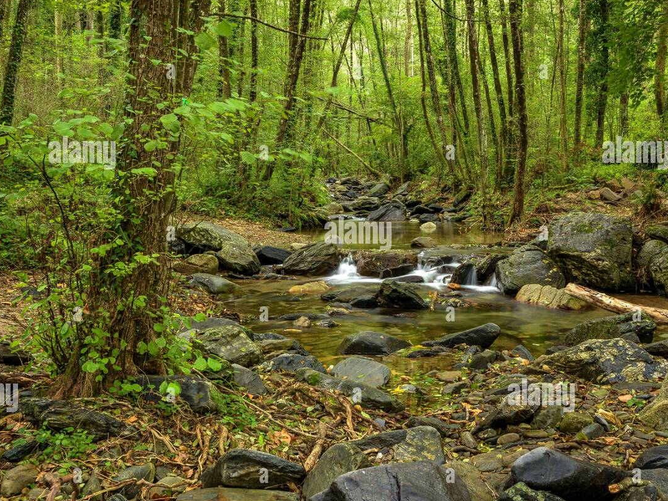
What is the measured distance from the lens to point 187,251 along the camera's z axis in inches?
555

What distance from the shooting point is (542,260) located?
40.2ft

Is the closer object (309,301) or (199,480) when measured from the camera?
(199,480)

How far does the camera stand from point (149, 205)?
3.96m

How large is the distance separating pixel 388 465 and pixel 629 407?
3383 mm

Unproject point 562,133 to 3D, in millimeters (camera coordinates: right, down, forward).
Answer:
(10171, -5215, 21964)

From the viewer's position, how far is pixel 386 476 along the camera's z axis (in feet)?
9.97

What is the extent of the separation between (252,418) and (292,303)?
6992 mm

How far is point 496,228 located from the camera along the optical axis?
19165mm

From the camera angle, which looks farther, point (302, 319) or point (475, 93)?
point (475, 93)

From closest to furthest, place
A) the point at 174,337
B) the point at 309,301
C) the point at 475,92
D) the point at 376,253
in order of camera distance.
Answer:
the point at 174,337 < the point at 309,301 < the point at 376,253 < the point at 475,92

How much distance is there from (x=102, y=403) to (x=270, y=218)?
17626 mm

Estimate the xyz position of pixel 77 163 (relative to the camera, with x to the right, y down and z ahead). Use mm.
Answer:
(-1795, -611, 3627)

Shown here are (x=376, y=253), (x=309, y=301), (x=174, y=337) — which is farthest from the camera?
(x=376, y=253)

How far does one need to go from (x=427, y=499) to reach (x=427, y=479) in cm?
16

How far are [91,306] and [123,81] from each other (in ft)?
5.61

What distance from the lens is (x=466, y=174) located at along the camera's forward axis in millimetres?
26420

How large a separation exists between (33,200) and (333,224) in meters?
18.8

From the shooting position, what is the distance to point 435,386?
250 inches

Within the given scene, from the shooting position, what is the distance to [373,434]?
4.27 meters

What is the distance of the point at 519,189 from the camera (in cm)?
1729

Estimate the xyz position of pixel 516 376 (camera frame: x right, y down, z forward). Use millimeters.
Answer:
(2322, 1613, 6236)
